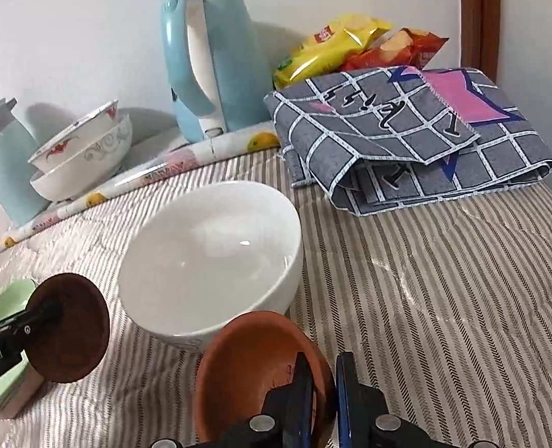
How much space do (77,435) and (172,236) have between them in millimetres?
178

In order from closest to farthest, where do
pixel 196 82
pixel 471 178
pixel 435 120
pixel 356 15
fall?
pixel 471 178 → pixel 435 120 → pixel 196 82 → pixel 356 15

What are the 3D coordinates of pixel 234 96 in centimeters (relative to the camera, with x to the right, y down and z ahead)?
(-5.6, -16.3, 37.5)

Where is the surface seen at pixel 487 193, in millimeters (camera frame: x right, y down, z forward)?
(195, -37, 248)

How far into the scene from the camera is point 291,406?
0.077 m

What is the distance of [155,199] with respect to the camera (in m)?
0.364

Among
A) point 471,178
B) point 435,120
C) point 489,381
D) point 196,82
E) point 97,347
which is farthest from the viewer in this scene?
point 196,82

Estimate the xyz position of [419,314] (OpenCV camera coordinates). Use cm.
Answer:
(9.2, 5.7, 18.1)

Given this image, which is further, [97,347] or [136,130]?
[136,130]

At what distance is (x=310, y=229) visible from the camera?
0.260 metres

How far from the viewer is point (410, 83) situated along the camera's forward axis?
11.61 inches

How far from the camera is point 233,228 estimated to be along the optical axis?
9.18 inches

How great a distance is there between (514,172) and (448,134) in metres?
0.075

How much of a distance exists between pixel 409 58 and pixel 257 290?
0.298 m

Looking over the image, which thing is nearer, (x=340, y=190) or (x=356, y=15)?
(x=340, y=190)

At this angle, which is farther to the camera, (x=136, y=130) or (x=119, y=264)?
(x=136, y=130)

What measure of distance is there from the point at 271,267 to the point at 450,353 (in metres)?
0.131

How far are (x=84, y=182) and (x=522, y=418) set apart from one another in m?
0.535

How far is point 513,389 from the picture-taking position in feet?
0.413

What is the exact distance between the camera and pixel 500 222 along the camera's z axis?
0.728 feet

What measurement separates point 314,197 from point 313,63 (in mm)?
218

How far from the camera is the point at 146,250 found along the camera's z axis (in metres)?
0.212

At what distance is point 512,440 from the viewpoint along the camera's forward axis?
0.105 m
